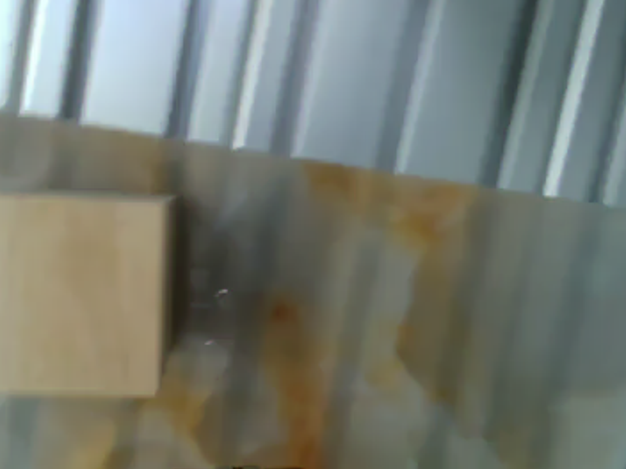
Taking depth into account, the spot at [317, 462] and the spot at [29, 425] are 108 millimeters apart.
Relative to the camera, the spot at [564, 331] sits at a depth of 307 millimeters.
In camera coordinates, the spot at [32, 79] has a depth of 283 millimeters.
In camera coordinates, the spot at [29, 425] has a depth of 289 millimeters.
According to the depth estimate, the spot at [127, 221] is 222 millimeters from the camera.
